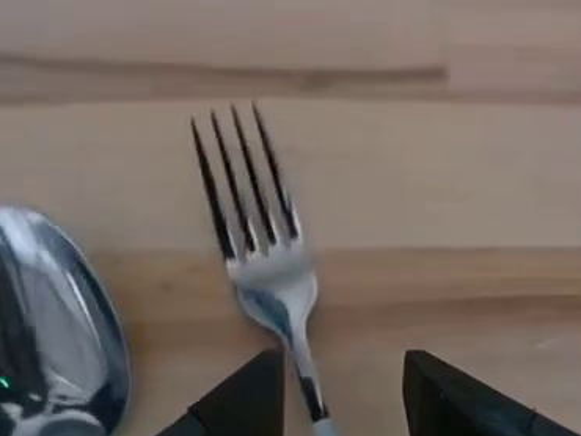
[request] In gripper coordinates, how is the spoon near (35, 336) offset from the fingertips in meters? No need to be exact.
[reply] left 0.07 meters, up 0.01 meters, forward 0.00 meters
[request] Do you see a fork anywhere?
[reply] yes
